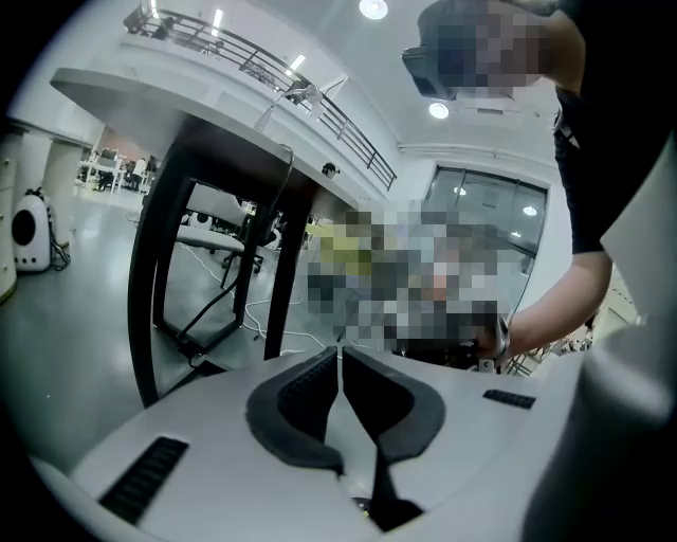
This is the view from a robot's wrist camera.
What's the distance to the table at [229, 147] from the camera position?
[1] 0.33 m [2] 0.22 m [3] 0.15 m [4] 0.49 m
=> [3] 0.15 m
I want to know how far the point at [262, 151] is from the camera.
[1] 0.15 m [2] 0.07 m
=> [1] 0.15 m
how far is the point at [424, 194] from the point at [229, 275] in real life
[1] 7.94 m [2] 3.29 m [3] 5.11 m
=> [3] 5.11 m
